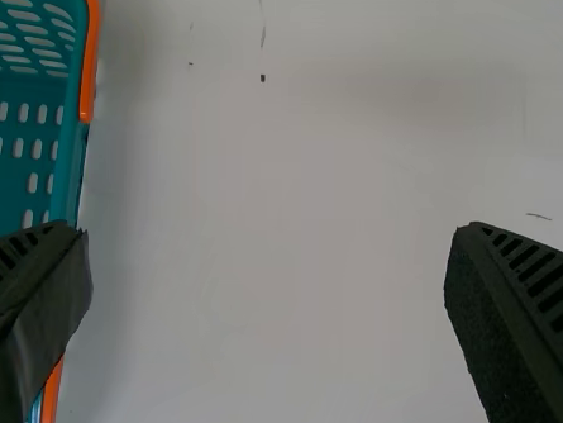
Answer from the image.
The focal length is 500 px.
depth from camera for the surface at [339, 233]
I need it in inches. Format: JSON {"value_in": 15.3}
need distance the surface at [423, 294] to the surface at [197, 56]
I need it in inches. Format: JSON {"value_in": 10.3}
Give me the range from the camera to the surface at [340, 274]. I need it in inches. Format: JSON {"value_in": 15.1}
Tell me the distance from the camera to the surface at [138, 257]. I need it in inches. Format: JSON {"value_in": 14.5}
